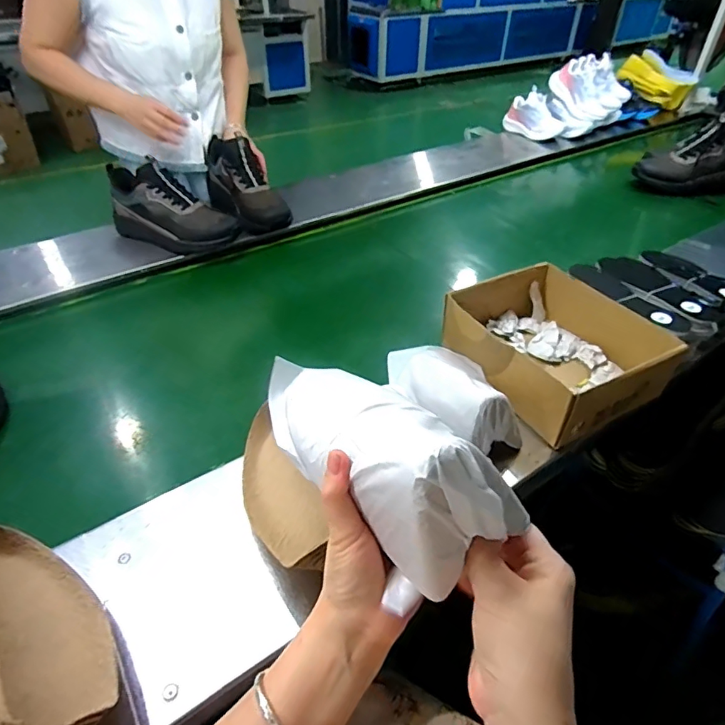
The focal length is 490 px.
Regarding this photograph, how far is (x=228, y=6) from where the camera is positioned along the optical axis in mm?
1121

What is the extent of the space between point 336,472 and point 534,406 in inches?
16.79

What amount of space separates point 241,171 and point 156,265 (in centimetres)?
27.8

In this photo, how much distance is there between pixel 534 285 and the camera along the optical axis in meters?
0.82

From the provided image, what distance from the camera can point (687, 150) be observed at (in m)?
1.33

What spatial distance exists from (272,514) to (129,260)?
82.4 cm

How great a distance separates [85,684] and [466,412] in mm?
460

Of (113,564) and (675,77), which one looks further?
(675,77)

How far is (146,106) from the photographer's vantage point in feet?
3.26

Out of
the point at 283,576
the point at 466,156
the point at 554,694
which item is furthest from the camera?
the point at 466,156

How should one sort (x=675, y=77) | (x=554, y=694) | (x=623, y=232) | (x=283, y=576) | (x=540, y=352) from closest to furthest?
1. (x=554, y=694)
2. (x=283, y=576)
3. (x=540, y=352)
4. (x=623, y=232)
5. (x=675, y=77)

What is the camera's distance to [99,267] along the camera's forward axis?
1.07 meters

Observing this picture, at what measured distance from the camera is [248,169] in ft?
3.55

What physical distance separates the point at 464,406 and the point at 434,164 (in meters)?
0.99

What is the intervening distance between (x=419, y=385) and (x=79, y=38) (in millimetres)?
1014

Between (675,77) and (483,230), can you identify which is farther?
(675,77)

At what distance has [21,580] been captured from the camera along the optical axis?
458 millimetres

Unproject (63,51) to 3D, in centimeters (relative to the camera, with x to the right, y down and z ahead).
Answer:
(-62.1, -64.7, 102.6)

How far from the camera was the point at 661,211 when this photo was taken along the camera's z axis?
1.31m

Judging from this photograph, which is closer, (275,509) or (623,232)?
(275,509)

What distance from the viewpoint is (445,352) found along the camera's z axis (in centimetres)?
74.1

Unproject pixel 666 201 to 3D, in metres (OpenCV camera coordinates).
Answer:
(0.836, -0.443, 1.359)

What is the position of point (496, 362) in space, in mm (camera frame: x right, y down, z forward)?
(187, 0, 691)
